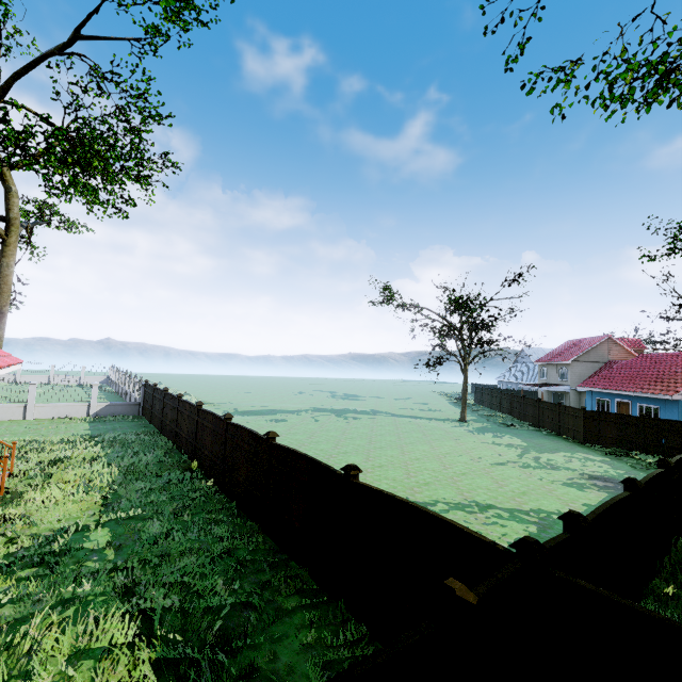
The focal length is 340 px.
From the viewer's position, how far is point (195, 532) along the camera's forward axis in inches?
332

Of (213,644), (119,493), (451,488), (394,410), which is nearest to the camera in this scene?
(213,644)

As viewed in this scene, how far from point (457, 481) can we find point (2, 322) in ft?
102

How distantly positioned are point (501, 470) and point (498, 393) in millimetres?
27029

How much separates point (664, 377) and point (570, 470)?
14.5 meters

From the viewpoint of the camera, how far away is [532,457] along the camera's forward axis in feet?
61.2

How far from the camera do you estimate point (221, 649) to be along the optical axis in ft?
16.9

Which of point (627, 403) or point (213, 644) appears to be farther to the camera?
point (627, 403)

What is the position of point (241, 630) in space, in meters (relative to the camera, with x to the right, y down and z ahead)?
(-1.59, 4.61, 5.43)

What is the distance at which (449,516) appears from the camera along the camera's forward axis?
34.5 ft

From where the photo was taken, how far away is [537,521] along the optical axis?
10.5 meters

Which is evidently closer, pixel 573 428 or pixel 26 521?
pixel 26 521

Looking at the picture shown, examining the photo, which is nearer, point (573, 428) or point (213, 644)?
point (213, 644)

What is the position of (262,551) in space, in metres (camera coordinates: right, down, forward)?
(-1.83, 4.93, 7.99)

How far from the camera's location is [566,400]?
39.7 m

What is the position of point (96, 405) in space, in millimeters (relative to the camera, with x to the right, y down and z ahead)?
(-16428, 4331, 22906)

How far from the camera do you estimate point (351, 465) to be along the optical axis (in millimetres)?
6406

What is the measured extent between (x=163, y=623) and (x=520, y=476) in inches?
566

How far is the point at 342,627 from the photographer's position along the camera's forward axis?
19.1 ft

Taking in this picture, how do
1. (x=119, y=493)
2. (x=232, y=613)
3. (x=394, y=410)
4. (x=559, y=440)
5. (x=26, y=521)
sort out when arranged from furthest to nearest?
(x=394, y=410), (x=559, y=440), (x=119, y=493), (x=26, y=521), (x=232, y=613)

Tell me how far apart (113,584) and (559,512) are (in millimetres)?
12594

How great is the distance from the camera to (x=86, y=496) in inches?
412

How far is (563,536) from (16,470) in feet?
54.0
